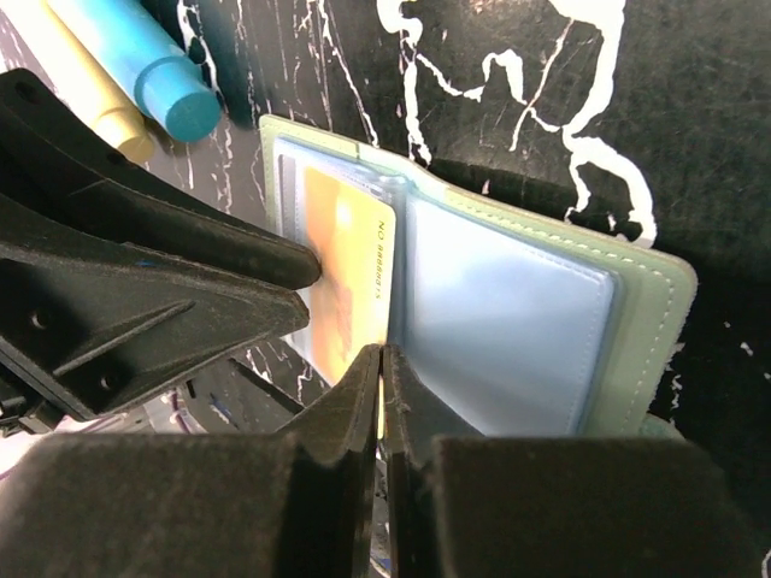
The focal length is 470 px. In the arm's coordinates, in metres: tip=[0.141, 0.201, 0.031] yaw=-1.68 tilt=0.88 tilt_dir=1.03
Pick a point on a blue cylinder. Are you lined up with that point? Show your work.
Blue cylinder: pixel (146, 63)
Where the gripper would land, going straight down: (408, 341)
Error right in the picture ~ -0.134 m
Error up in the picture ~ 0.076 m
Picture right, in the arm's axes = (cos(yaw), sin(yaw)) = (cos(-1.68), sin(-1.68)) = (-0.109, -0.994)
Picture up, in the arm's axes = (-sin(yaw), cos(yaw)) = (0.994, -0.109)
Move = error right * picture right + error up * picture up = -0.134 * (-0.109, -0.994) + 0.076 * (0.994, -0.109) = (0.090, 0.125) m
Goal = tip + move = (0.141, 0.201) + (0.090, 0.125) = (0.231, 0.326) m
Length of the move = sqrt(0.090**2 + 0.125**2) = 0.154 m
Lined up (within 0.02 m)? 0.154 >= 0.02, so no
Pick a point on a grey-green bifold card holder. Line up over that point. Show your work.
Grey-green bifold card holder: pixel (539, 322)
Where the gripper would land, going straight down: (408, 341)
Error right in the picture ~ 0.044 m
Error up in the picture ~ 0.030 m
Picture right, in the arm's axes = (cos(yaw), sin(yaw)) = (cos(-1.68), sin(-1.68)) = (-0.109, -0.994)
Picture up, in the arm's axes = (-sin(yaw), cos(yaw)) = (0.994, -0.109)
Move = error right * picture right + error up * picture up = 0.044 * (-0.109, -0.994) + 0.030 * (0.994, -0.109) = (0.025, -0.047) m
Goal = tip + move = (0.141, 0.201) + (0.025, -0.047) = (0.166, 0.154) m
Length of the move = sqrt(0.025**2 + (-0.047)**2) = 0.053 m
Already lined up (within 0.02 m)? 0.053 >= 0.02, so no
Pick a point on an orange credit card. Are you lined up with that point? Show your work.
Orange credit card: pixel (352, 228)
Where the gripper would land, going straight down: (408, 341)
Error right in the picture ~ -0.025 m
Error up in the picture ~ 0.033 m
Picture right, in the arm's axes = (cos(yaw), sin(yaw)) = (cos(-1.68), sin(-1.68)) = (-0.109, -0.994)
Picture up, in the arm's axes = (-sin(yaw), cos(yaw)) = (0.994, -0.109)
Move = error right * picture right + error up * picture up = -0.025 * (-0.109, -0.994) + 0.033 * (0.994, -0.109) = (0.036, 0.021) m
Goal = tip + move = (0.141, 0.201) + (0.036, 0.021) = (0.177, 0.222) m
Length of the move = sqrt(0.036**2 + 0.021**2) = 0.042 m
Lined up (within 0.02 m)? 0.042 >= 0.02, so no
